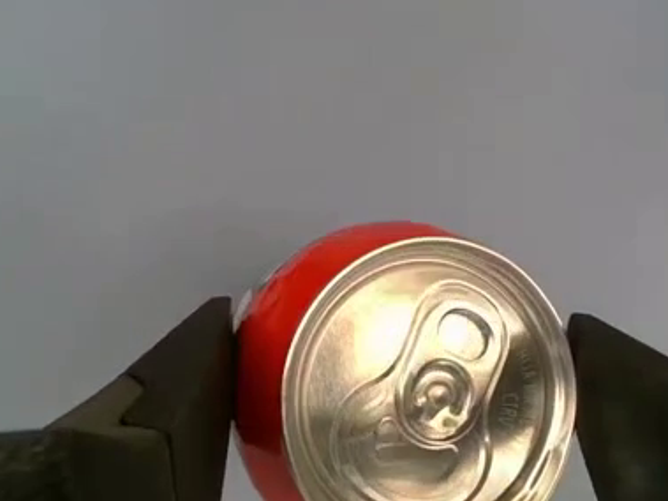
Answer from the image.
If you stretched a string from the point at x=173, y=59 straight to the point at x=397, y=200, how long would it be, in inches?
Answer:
4.2 inches
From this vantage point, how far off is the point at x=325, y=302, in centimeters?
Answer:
10.2 centimeters
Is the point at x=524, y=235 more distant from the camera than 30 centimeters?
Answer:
No
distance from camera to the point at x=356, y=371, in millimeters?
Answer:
101 millimeters
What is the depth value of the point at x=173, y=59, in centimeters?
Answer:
22.4 centimeters
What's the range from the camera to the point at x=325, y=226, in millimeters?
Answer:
233 millimeters
